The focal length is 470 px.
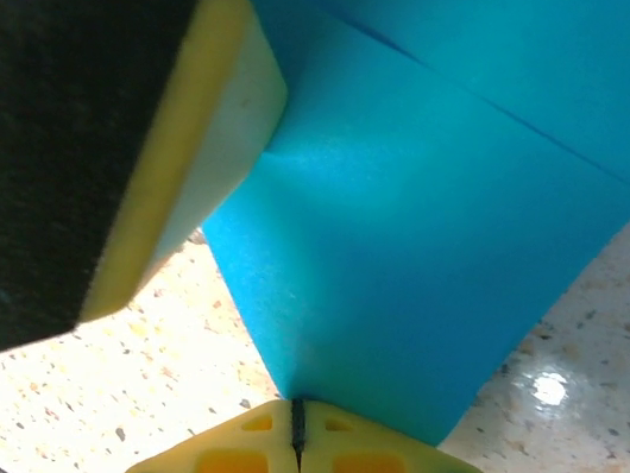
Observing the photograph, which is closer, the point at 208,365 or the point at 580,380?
the point at 580,380

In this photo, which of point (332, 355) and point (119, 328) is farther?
point (119, 328)

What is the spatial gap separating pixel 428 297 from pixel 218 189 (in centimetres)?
3.9

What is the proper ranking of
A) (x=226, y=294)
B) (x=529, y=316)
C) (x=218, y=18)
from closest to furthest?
(x=218, y=18) < (x=529, y=316) < (x=226, y=294)

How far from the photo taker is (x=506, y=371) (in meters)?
0.076

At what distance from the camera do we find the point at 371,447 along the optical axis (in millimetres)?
70

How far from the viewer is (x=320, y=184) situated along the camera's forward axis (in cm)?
7.5

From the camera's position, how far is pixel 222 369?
0.330 ft

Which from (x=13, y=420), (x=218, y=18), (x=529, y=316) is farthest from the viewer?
(x=13, y=420)

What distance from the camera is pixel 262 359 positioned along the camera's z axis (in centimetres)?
9.5

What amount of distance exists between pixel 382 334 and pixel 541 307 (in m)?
0.025

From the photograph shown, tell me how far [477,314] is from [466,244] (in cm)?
1.2

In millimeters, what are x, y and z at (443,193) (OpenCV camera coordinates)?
(19, -6, 69)

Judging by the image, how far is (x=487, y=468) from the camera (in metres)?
0.085

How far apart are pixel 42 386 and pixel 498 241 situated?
13.2 centimetres

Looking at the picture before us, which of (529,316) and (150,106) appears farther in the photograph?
(529,316)

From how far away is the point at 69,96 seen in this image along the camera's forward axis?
3.2 cm

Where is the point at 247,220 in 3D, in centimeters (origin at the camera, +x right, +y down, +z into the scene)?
(-1.2, -0.3, 8.2)

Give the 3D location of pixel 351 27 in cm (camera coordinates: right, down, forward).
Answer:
(0.5, -2.9, 6.6)

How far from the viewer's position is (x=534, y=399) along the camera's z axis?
7.6 cm

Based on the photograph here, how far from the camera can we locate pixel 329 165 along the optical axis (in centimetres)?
7.4

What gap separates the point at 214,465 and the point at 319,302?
31 mm

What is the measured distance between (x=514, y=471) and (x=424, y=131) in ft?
0.204
